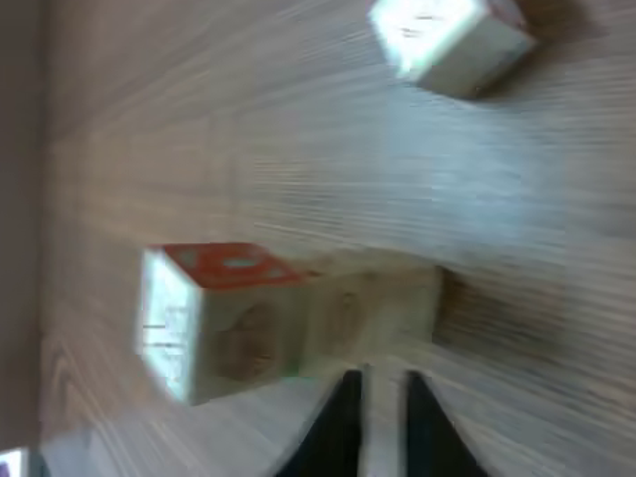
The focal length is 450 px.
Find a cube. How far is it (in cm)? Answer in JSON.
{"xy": [256, 317], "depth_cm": 10.9}
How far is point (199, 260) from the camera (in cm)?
11.4
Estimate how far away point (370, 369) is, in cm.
19.1
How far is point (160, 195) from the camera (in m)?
0.358
